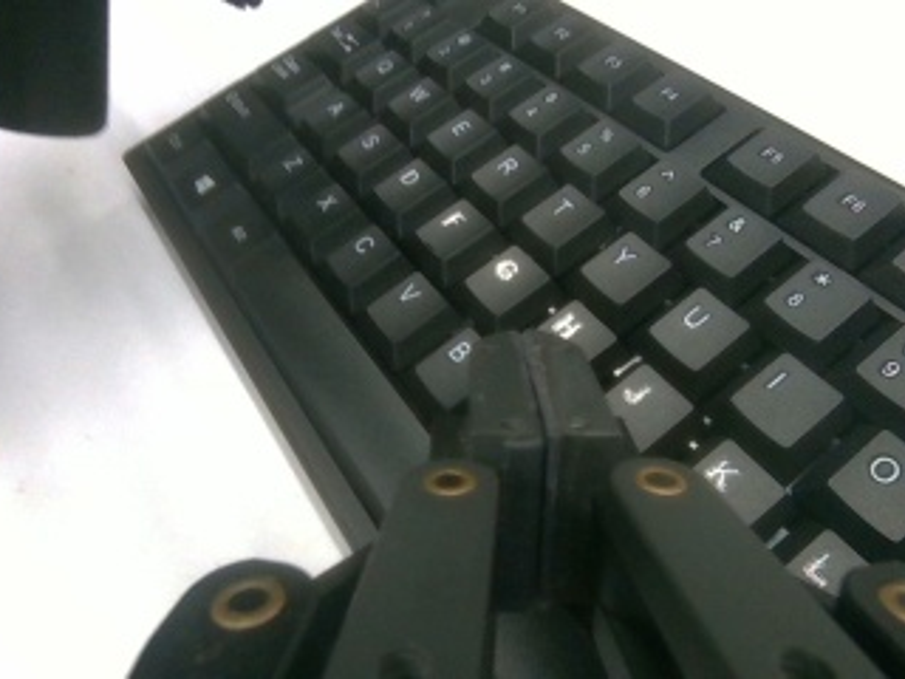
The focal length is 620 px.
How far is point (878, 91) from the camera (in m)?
0.16
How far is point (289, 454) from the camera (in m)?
0.14
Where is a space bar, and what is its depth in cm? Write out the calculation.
Position in the image: (369, 428)
Endpoints: (297, 399), (365, 354)
Apparent size = sqrt((365 - 297)^2 + (399 - 354)^2) = 82 px
True size ≈ 1.7 cm
Depth = focal length * true size / apparent size = 620 * 1.7 / 82 = 12.9 cm
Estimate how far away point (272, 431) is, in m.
0.14
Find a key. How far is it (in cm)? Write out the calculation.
Position in the image: (649, 403)
Endpoints: (628, 375), (672, 440)
Apparent size = sqrt((672 - 628)^2 + (440 - 375)^2) = 78 px
True size ≈ 1.4 cm
Depth = focal length * true size / apparent size = 620 * 1.4 / 78 = 11.1 cm
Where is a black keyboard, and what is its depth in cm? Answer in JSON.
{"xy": [468, 176], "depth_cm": 14.5}
